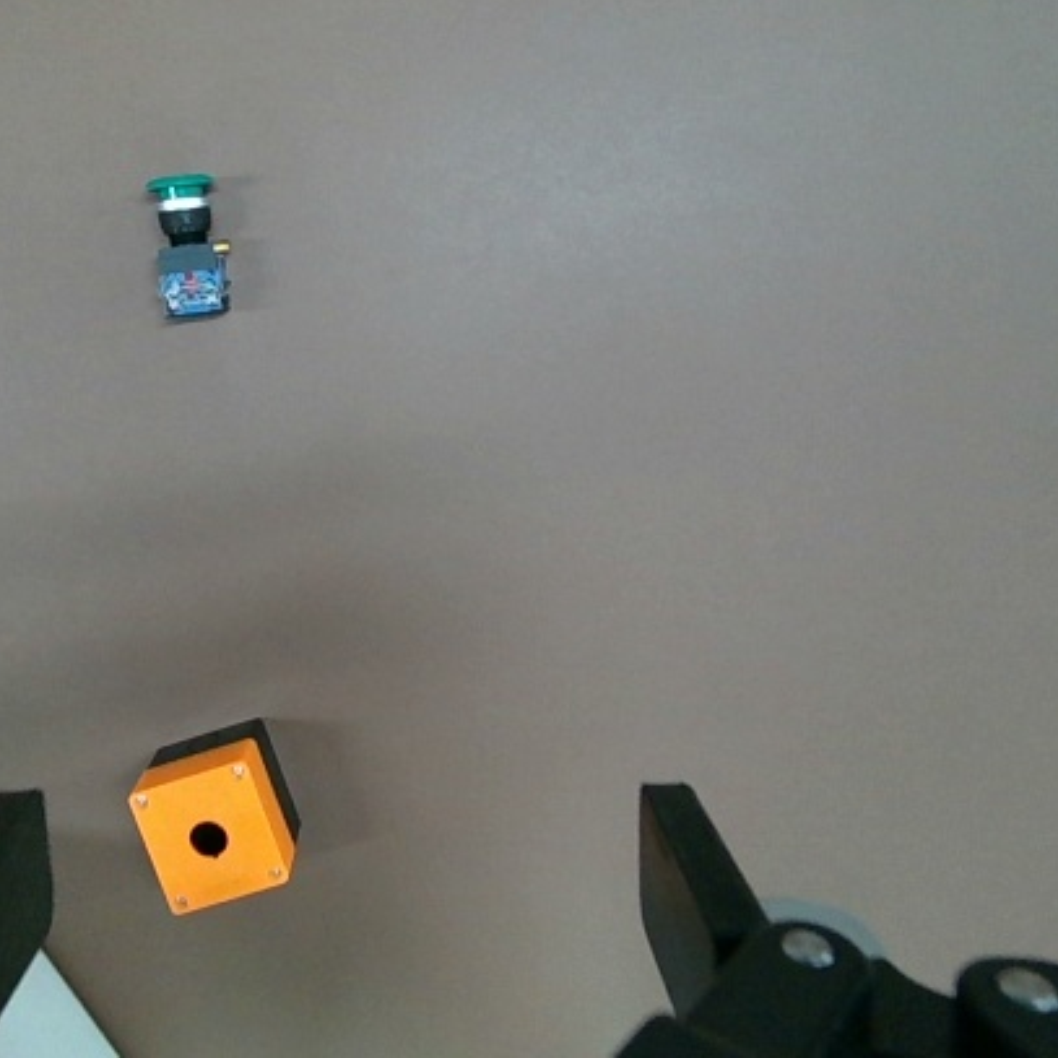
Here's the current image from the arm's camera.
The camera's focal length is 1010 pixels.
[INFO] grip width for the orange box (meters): 0.08
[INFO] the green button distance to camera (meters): 0.56
